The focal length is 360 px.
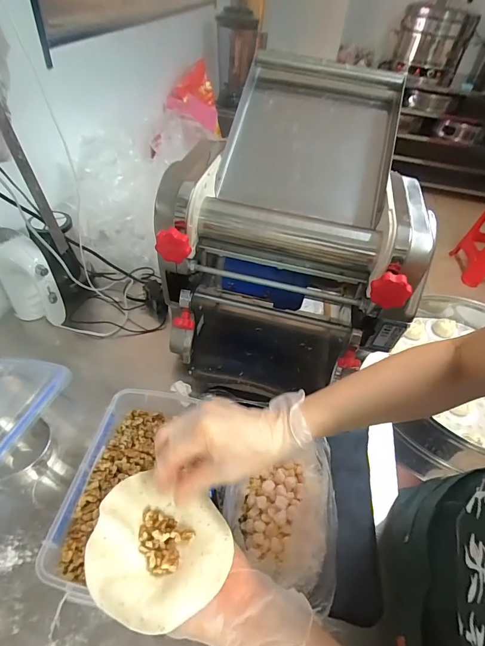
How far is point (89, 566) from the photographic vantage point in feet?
1.020

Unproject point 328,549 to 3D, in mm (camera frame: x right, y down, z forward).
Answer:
(114, 300, 472)

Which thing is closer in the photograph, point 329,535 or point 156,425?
point 329,535

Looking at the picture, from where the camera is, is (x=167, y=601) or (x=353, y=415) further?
(x=353, y=415)

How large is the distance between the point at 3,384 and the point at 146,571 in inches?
19.79

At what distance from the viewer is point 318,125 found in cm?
59.1

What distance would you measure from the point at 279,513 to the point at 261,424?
0.237 m

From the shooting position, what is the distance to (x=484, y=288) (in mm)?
2202

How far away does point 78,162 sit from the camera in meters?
0.818

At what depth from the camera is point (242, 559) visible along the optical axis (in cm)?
32.0

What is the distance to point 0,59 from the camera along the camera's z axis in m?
0.472

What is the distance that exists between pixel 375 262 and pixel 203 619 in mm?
419

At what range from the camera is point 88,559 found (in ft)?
1.026

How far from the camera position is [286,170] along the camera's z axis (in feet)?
1.903

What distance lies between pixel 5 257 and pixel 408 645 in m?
0.764

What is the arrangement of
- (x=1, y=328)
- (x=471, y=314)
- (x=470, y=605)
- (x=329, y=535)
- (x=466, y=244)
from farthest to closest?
1. (x=466, y=244)
2. (x=471, y=314)
3. (x=1, y=328)
4. (x=329, y=535)
5. (x=470, y=605)

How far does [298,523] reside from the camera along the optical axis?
19.26 inches

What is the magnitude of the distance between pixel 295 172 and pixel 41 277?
0.475 metres

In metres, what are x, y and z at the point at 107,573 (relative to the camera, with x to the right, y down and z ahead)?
(-0.118, 0.220, 0.313)

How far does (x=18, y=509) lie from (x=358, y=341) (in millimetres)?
553

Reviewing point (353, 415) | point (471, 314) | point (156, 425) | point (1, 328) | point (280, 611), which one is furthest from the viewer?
point (471, 314)

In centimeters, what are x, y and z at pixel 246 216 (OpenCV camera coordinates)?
(0.6, -14.5, 48.6)

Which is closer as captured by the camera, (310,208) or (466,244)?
(310,208)
